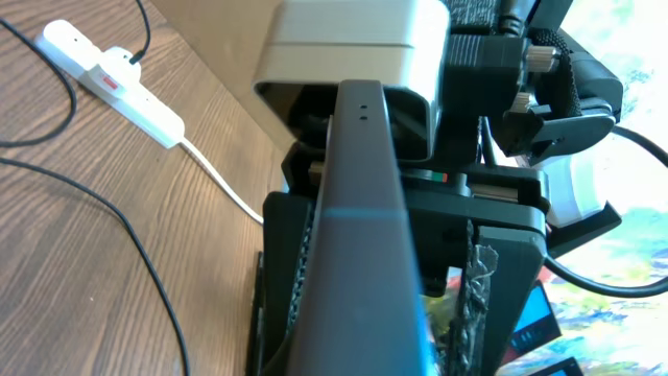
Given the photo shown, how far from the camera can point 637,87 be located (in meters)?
0.958

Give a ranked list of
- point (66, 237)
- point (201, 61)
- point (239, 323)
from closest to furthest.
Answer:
point (66, 237)
point (239, 323)
point (201, 61)

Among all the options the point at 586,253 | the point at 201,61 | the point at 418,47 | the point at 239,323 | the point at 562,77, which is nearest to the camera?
the point at 418,47

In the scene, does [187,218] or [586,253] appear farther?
[586,253]

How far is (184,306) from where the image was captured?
0.425m

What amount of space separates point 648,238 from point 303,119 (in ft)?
5.801

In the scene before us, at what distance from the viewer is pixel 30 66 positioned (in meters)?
0.393

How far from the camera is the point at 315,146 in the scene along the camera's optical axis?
0.141 m

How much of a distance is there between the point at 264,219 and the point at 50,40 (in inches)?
18.43

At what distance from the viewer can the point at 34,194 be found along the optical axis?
331 millimetres

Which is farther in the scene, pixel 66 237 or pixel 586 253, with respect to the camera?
pixel 586 253

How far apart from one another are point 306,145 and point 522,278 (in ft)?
0.299

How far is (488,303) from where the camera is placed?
101 mm

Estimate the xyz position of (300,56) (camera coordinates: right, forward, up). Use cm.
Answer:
(-1.2, 11.5, 4.5)

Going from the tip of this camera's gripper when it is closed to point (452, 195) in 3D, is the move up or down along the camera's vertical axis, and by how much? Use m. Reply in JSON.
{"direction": "up", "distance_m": 0.031}

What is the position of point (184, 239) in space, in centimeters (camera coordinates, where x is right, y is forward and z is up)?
(-21.3, 47.9, -7.2)

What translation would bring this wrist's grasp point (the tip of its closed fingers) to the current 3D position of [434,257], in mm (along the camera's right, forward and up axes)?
(40, 37, 7)

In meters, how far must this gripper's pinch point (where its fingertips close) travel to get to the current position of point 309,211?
0.040

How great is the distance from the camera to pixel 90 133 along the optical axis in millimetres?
423

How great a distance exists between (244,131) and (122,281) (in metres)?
0.503

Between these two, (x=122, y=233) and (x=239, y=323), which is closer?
(x=122, y=233)

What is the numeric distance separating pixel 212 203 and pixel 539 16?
0.524 meters

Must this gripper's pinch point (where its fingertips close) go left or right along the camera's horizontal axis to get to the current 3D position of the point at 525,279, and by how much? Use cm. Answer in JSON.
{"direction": "right", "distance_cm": 5.7}

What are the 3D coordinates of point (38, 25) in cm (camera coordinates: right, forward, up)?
(-37.9, 43.1, 20.8)

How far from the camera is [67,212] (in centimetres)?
35.1

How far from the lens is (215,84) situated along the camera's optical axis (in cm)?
79.5

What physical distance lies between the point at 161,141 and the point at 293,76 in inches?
19.21
